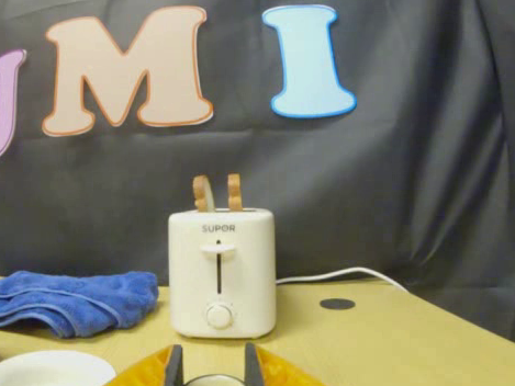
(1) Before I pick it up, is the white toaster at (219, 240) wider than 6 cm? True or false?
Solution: true
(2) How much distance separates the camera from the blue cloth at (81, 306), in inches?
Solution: Close to 16.9 in.
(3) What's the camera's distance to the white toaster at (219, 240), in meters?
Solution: Depth: 0.419 m.
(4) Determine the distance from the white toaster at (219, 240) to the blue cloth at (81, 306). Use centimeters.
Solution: 21.4 cm or so.
